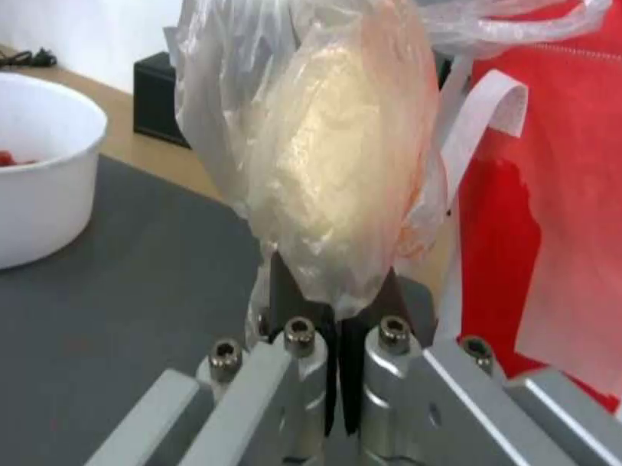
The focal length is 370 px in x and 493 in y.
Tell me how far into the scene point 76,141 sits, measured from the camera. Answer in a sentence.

The camera depth at point 76,141 is 475 millimetres.

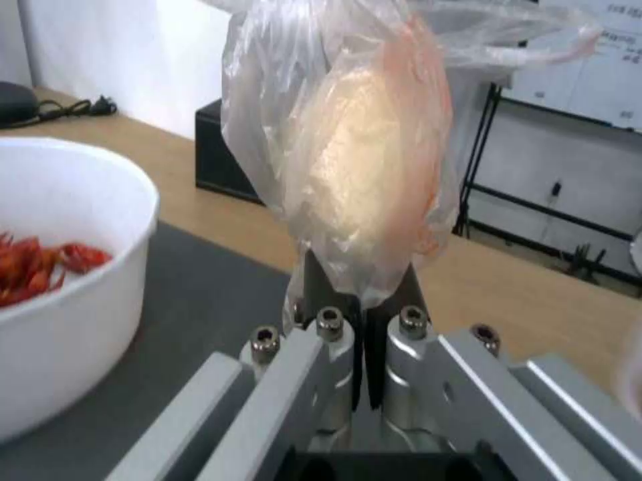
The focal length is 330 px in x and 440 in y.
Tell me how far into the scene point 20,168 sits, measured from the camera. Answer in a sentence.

The camera depth at point 20,168 is 325 millimetres.

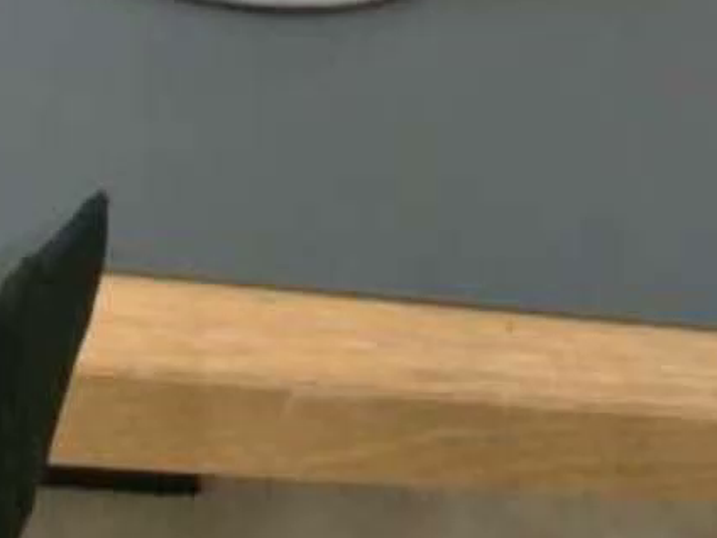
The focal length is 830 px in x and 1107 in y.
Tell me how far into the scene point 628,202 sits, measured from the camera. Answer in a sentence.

The camera depth at point 628,202 is 262 millimetres.

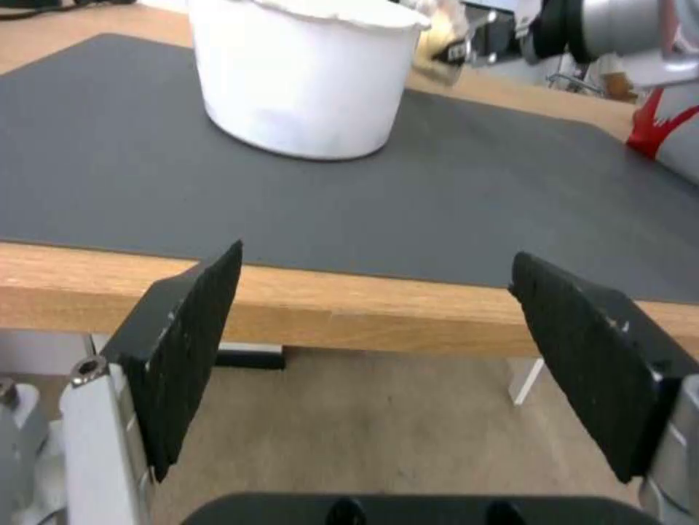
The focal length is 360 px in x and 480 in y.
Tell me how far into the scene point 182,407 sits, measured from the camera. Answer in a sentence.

The camera depth at point 182,407 is 89 millimetres.

